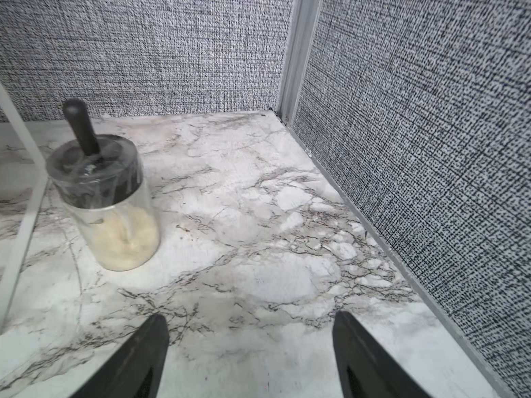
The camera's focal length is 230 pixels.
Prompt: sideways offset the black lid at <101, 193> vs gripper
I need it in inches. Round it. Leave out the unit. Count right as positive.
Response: -4

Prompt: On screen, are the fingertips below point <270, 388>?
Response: no

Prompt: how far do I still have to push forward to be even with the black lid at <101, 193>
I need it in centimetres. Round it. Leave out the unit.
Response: 9

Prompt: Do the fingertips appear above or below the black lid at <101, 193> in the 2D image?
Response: below

